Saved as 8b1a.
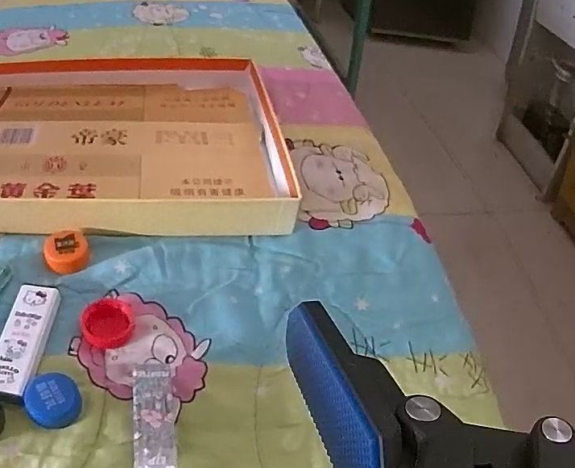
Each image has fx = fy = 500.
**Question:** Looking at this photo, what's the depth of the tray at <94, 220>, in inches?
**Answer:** 12.5

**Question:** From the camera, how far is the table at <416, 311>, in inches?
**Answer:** 12.9

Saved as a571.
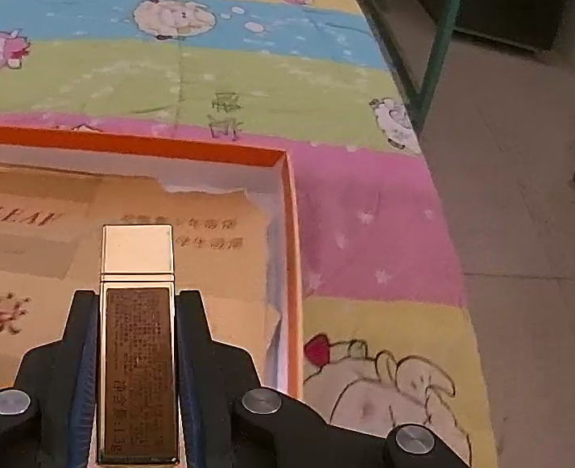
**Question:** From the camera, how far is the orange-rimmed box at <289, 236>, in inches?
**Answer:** 10.0

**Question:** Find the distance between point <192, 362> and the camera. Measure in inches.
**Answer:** 3.6

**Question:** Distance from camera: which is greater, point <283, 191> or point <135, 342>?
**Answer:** point <283, 191>

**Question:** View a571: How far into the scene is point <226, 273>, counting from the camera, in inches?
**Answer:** 10.0

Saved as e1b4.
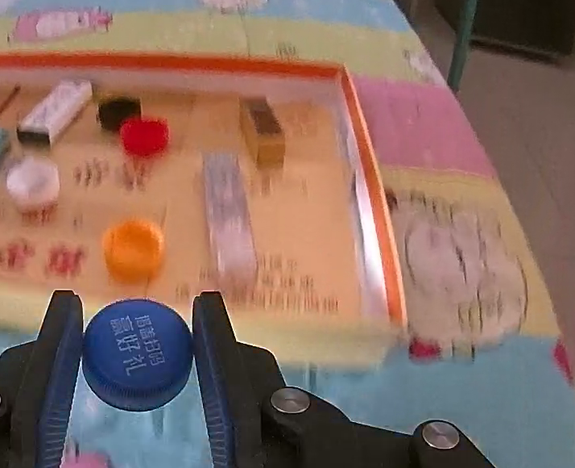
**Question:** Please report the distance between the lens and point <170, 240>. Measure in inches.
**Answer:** 9.9

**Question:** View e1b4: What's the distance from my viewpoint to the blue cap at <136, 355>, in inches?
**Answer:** 4.6

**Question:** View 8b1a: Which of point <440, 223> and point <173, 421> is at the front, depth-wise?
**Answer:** point <173, 421>

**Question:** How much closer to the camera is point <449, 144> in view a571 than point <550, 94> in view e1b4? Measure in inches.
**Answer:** 14.5

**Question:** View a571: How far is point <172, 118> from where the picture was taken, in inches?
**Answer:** 13.6

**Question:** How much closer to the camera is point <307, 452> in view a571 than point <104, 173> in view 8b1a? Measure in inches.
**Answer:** 11.9

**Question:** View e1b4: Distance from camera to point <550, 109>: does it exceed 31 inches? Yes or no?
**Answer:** Yes.

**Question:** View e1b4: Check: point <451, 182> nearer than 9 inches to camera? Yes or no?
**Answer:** No.

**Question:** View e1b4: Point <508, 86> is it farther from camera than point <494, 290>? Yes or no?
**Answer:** Yes.

